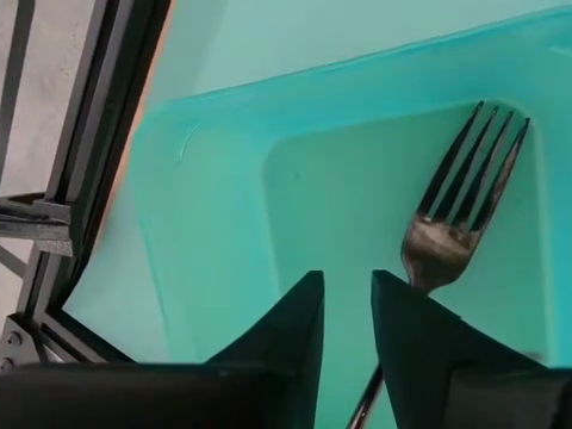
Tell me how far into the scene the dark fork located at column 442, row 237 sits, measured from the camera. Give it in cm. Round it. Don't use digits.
Fourteen centimetres

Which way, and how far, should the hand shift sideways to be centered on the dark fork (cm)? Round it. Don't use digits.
Right: four centimetres

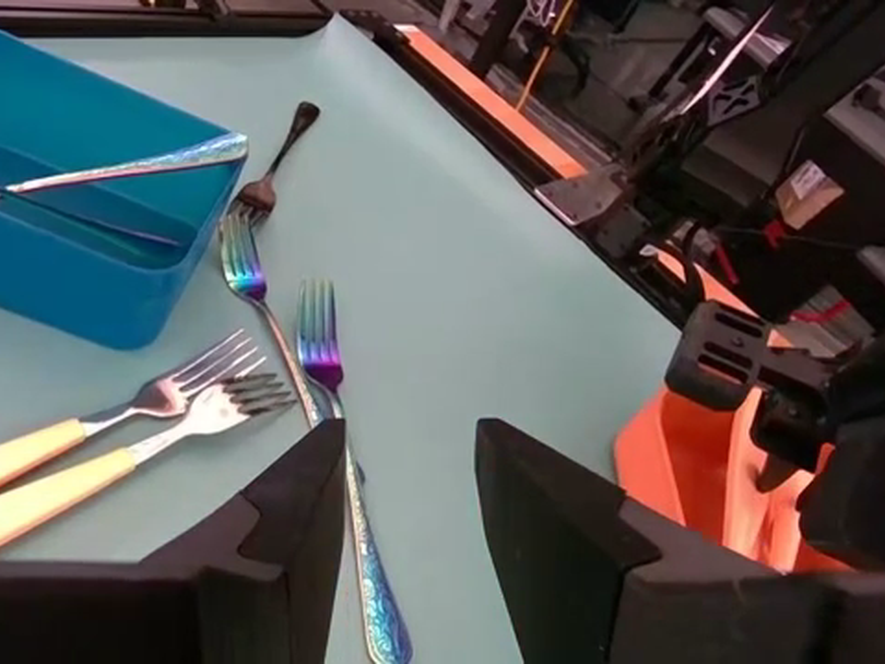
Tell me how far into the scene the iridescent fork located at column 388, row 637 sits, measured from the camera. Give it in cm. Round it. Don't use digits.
Twenty-five centimetres

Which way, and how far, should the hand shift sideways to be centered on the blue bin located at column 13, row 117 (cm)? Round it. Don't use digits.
Left: twenty centimetres

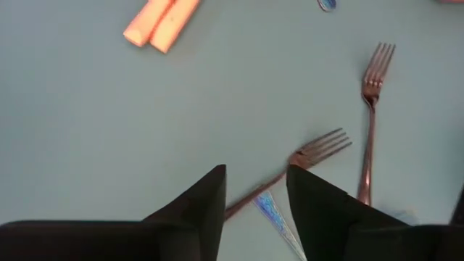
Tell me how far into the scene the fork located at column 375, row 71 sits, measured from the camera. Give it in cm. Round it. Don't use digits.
Twenty-eight centimetres

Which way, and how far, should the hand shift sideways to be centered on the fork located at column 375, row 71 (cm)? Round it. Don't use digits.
Right: sixteen centimetres

